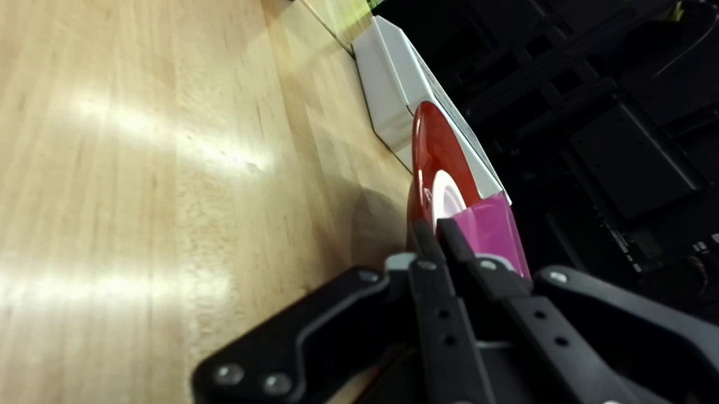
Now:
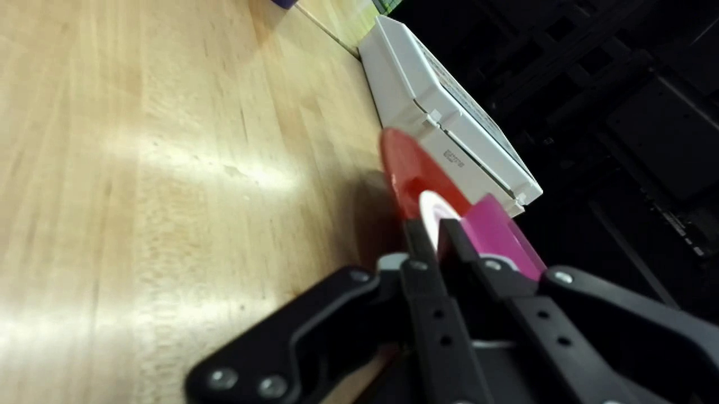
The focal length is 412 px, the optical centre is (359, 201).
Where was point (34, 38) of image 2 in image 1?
[84, 25]
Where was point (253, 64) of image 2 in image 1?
[265, 59]
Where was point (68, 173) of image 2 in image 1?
[121, 164]
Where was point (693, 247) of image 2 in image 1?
[633, 263]
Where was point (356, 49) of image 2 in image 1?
[350, 47]
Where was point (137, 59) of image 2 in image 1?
[170, 50]
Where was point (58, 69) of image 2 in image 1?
[105, 58]
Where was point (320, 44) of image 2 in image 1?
[320, 39]
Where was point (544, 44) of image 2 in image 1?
[521, 59]
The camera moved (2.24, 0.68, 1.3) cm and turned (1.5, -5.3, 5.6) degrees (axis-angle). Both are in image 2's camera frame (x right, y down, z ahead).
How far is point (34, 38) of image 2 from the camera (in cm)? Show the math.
Match in image 1: (84, 25)
Lens distortion: small
Corrected for the turn = (84, 25) rotated by (-1.5, 5.3, -5.6) degrees = (124, 71)
Shift in x = 124 - 34 = 90 px
Pixels from centre = 124 - 359 = -235 px
Depth = (focal length * move right - pixels from centre * move ahead) / shift = (412 * 2.24 - (-235) * 1.3) / 90 = (922.88 - (-305.5)) / 90 = 1228.38 / 90 = 13.6 cm
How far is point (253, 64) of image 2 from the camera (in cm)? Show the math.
Match in image 1: (265, 59)
Lens distortion: small
Corrected for the turn = (265, 59) rotated by (-1.5, 5.3, -5.6) degrees = (292, 81)
Shift in x = 292 - 253 = 39 px
Pixels from centre = 292 - 359 = -67 px
Depth = (focal length * move right - pixels from centre * move ahead) / shift = (412 * 2.24 - (-67) * 1.3) / 39 = (922.88 - (-87.1)) / 39 = 1009.98 / 39 = 25.9 cm
